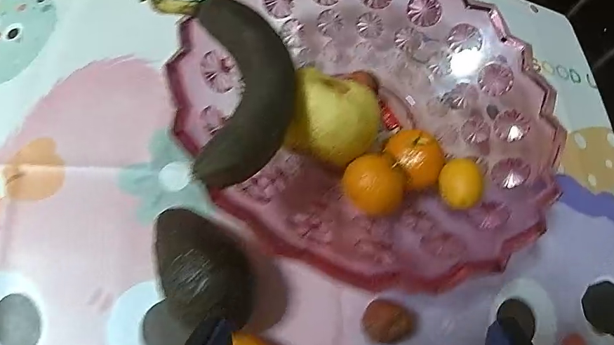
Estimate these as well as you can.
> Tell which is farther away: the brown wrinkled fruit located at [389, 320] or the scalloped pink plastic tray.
the scalloped pink plastic tray
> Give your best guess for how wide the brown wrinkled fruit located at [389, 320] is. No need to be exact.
About 33 millimetres across.
